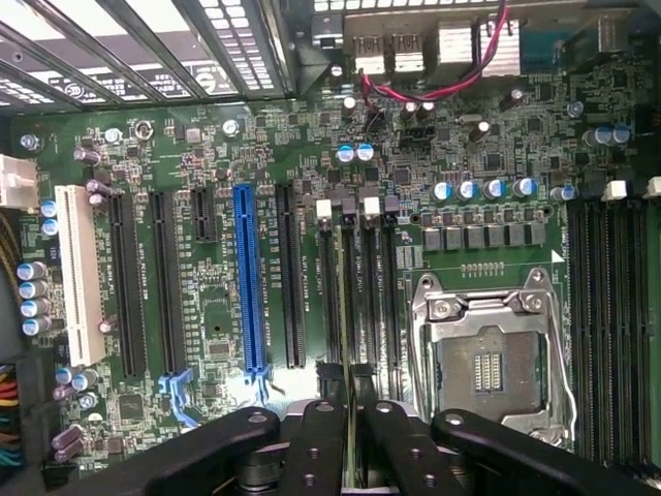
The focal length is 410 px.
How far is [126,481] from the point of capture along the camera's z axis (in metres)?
0.073

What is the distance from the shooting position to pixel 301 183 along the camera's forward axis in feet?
0.665

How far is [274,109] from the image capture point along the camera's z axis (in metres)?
0.201

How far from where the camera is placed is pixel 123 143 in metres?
0.201

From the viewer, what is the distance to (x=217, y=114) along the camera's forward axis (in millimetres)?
201

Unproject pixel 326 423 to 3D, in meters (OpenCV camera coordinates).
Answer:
(-0.001, 0.042, 0.101)

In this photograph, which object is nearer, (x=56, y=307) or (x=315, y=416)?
(x=315, y=416)

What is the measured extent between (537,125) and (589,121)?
2.7 centimetres

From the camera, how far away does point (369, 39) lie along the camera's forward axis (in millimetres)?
182

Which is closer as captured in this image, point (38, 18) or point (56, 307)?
point (38, 18)

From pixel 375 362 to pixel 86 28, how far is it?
179 millimetres

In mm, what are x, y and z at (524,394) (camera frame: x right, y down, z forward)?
(99, 72, 205)

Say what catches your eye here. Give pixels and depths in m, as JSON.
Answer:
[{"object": "ram", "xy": [342, 310], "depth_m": 0.204}, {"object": "processor socket", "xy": [491, 362], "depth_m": 0.204}, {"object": "motherboard", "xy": [222, 331], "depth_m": 0.206}]

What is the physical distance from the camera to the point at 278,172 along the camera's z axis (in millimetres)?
202

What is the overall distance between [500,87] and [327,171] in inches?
3.52

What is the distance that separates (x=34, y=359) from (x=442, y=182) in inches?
8.41

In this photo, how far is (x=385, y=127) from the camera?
0.660 feet
